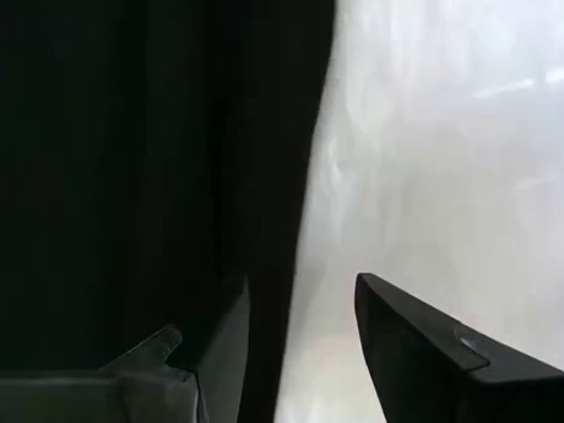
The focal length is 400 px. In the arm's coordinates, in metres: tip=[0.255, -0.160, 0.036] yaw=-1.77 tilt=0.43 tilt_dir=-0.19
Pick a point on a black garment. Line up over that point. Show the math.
Black garment: at (91, 126)
Where the gripper would land: (293, 285)
Offset right in the picture ≈ -0.073 m
Offset up in the picture ≈ 0.057 m
Picture right, in the arm's axes = (cos(yaw), sin(yaw)) = (cos(-1.77), sin(-1.77)) = (-0.198, -0.980)
Picture up, in the arm's axes = (-sin(yaw), cos(yaw)) = (0.980, -0.198)
Move = offset right × picture right + offset up × picture up = -0.073 × (-0.198, -0.980) + 0.057 × (0.980, -0.198) = (0.070, 0.060) m
Goal = tip + move = (0.255, -0.160) + (0.070, 0.060) = (0.325, -0.100) m
Length of the move = √(0.070² + 0.060²) = 0.092 m
Lined up to begin with (within 0.02 m)? 0.092 ≥ 0.02, so no
